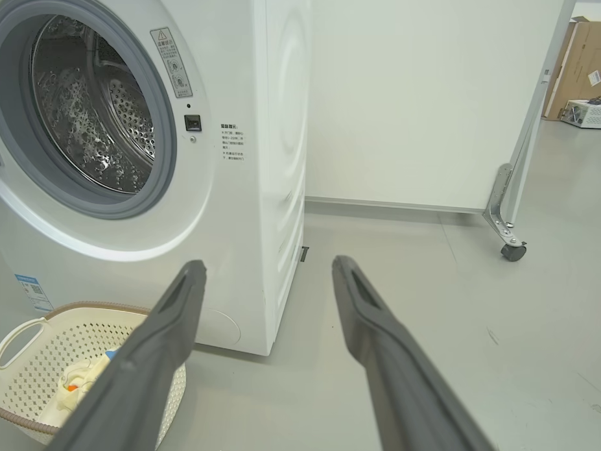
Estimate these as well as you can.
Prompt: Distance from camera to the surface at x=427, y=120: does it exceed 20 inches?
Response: Yes

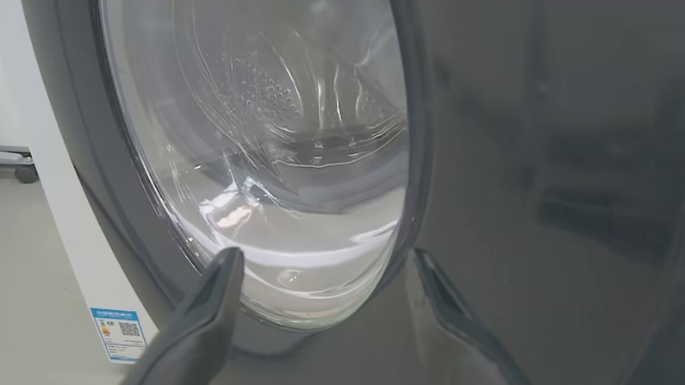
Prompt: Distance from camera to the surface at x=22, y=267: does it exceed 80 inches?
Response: No

